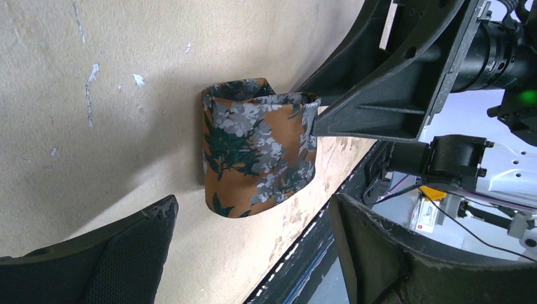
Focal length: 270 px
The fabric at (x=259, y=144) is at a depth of 154 mm.
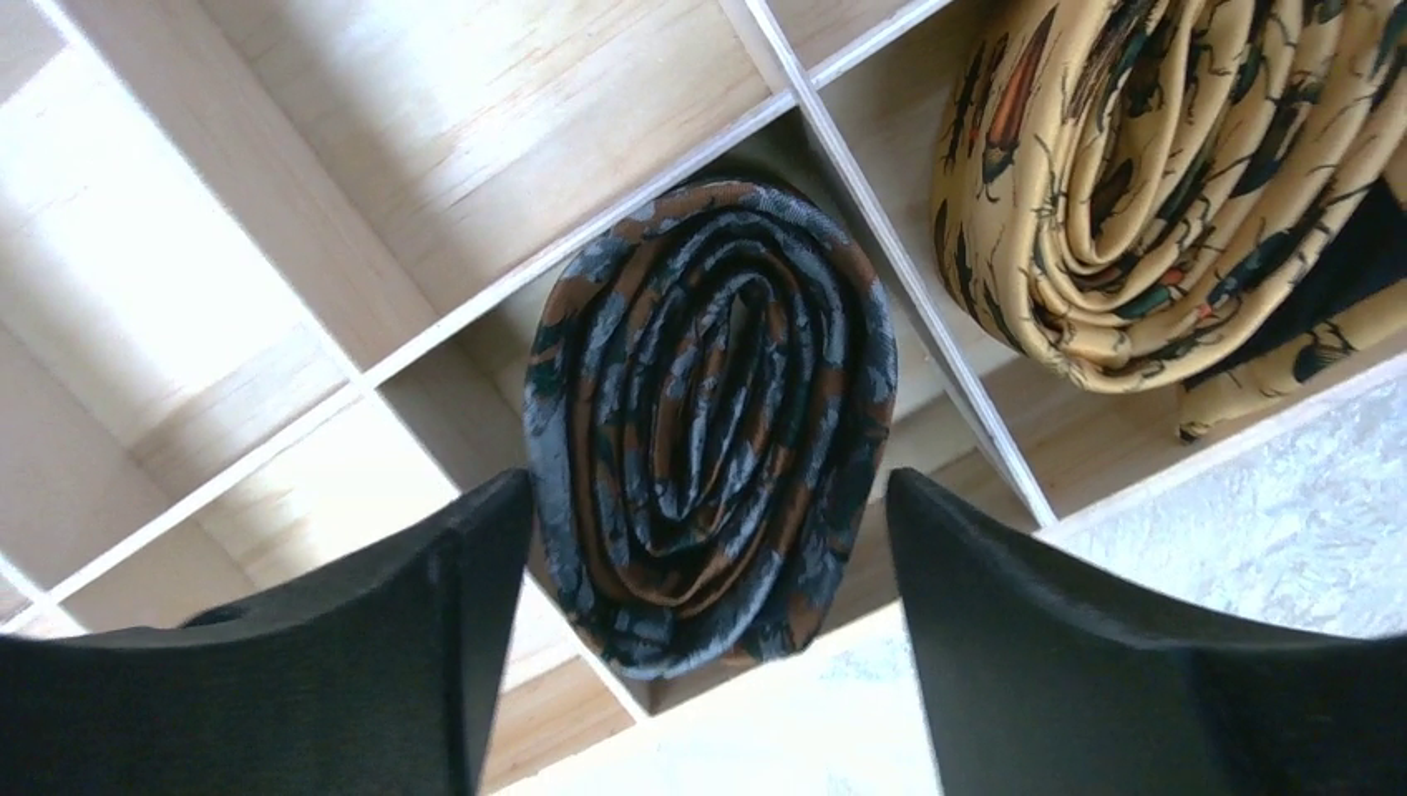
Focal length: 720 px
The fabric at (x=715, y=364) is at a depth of 147 mm.
